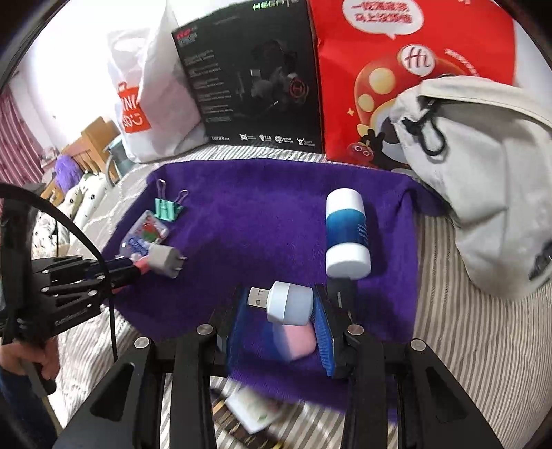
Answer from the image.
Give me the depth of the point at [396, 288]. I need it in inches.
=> Maybe 5.6 in.
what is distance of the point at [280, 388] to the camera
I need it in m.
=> It's about 0.103 m away.
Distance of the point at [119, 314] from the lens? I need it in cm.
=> Close to 18.5 cm.
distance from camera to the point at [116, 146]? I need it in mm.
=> 391 mm or so.
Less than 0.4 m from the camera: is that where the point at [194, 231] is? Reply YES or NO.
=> YES.
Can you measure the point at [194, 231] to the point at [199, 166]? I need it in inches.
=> Approximately 3.7 in.
